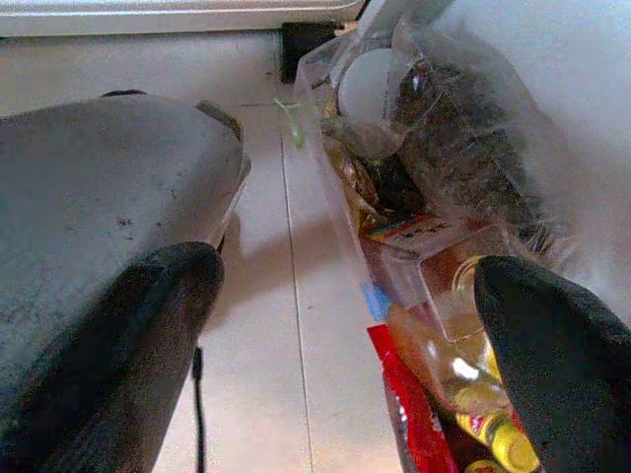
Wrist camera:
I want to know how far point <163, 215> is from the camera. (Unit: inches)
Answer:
4 inches
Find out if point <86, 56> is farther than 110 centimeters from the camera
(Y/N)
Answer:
N
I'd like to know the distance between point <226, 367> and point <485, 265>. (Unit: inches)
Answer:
19 inches
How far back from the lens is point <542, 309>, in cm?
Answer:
8 centimeters
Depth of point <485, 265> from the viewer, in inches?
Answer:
4 inches
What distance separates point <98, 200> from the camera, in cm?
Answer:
9 centimeters
